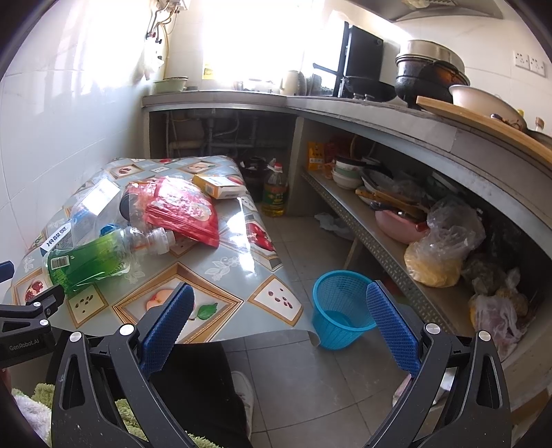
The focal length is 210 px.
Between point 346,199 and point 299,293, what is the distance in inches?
18.00

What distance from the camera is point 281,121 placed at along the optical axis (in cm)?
152.4

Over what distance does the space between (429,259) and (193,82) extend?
76.74 inches

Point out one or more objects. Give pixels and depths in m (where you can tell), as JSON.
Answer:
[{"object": "oil bottle", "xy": [275, 191], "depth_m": 1.309}, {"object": "blue mesh bin", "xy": [340, 308]}, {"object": "kitchen counter", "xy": [380, 110], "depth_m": 0.468}, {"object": "green plastic bottle", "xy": [90, 262]}, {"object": "red snack bag", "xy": [183, 210], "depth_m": 0.338}, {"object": "yellow carton", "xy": [217, 184], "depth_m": 0.449}]

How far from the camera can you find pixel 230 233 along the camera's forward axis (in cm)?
38.0

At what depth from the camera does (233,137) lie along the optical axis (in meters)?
1.518

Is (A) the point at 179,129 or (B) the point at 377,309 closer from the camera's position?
(B) the point at 377,309

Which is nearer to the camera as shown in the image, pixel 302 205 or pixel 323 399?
pixel 323 399

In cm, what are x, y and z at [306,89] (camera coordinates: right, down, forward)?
(19.0, -108.4, 142.3)

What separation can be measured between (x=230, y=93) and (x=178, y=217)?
3.666 ft

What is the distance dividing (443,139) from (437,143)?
1.6 cm

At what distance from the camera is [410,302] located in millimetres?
494

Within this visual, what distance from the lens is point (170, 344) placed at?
0.249 ft

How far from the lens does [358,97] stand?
2.350 feet

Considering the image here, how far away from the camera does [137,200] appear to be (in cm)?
31.8

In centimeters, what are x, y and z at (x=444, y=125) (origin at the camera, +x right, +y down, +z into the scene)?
(32.1, -20.2, 29.4)

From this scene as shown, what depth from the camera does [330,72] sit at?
79.5 cm

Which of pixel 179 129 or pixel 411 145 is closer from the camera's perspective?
pixel 411 145
